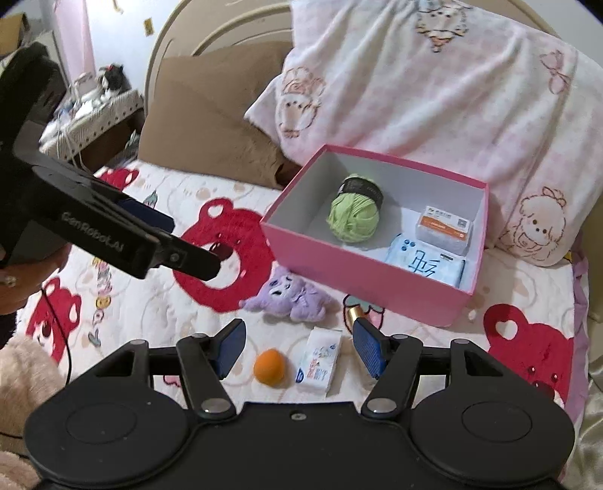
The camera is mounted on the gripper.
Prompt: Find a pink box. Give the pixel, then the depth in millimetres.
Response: (362, 280), 354 millimeters

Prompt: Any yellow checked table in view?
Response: no

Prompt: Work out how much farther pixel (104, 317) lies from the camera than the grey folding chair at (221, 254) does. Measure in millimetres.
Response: The camera can't see the grey folding chair from here.

